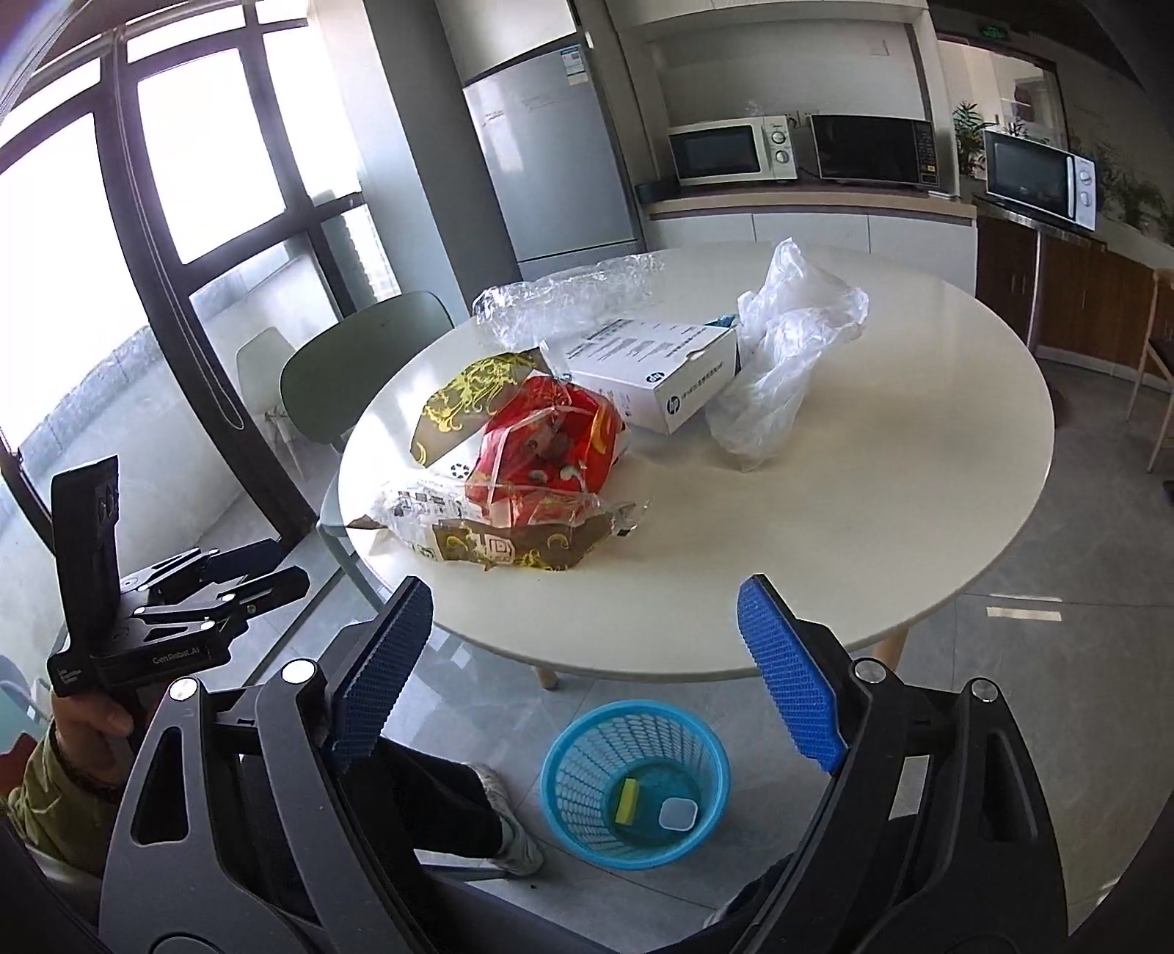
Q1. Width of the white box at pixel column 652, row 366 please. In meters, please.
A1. 0.099 meters

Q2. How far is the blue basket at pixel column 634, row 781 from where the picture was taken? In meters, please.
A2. 0.636 meters

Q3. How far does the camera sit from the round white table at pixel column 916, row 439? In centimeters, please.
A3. 23.9 centimeters

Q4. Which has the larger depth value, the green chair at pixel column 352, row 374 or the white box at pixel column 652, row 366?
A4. the green chair

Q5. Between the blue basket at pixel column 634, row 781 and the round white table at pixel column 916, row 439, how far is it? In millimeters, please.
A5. 699 millimeters

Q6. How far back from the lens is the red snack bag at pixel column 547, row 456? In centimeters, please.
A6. 24.5 centimeters

